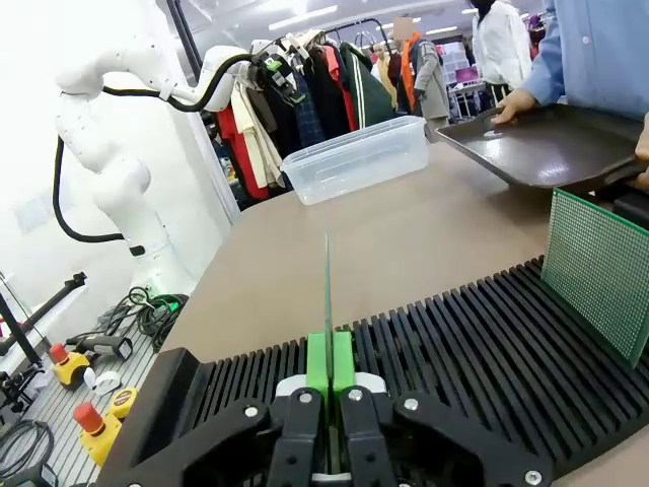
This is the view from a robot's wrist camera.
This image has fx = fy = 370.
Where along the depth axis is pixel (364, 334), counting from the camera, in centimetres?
Roughly 27.9 centimetres.

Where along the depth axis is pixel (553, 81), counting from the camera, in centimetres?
Roughly 54.8 centimetres.

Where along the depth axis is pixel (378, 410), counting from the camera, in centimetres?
Roughly 10.2 centimetres.

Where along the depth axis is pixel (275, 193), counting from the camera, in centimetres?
Roughly 216.9 centimetres.

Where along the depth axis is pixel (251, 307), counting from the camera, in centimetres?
Roughly 43.6 centimetres.

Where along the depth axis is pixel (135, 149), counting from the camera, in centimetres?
Roughly 178.2 centimetres.

